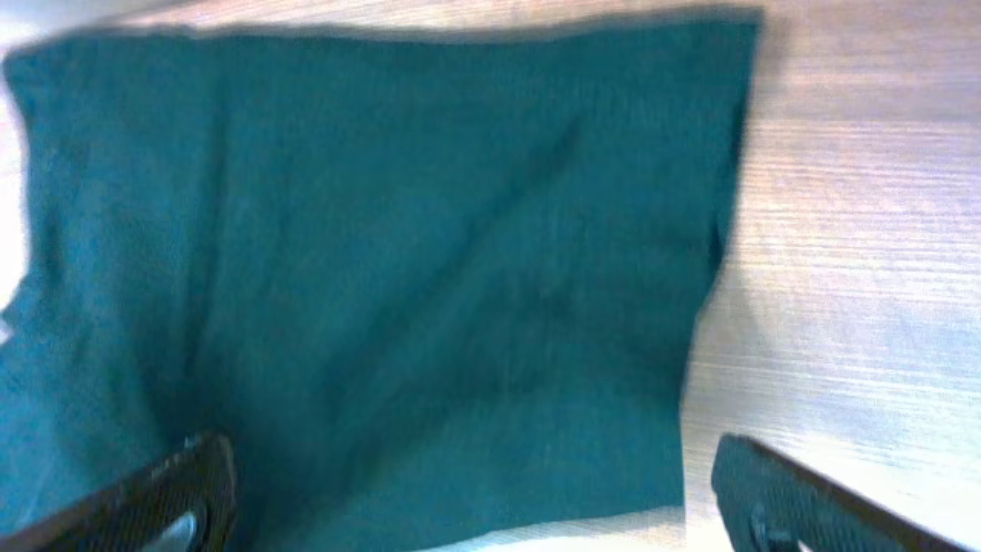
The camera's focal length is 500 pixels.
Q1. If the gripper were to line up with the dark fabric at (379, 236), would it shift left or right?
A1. left

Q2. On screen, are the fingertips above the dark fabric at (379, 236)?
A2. no

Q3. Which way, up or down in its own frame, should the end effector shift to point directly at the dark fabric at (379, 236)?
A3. down

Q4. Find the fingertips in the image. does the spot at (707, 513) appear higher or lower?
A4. lower

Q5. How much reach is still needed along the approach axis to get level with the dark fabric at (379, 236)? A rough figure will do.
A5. about 189mm

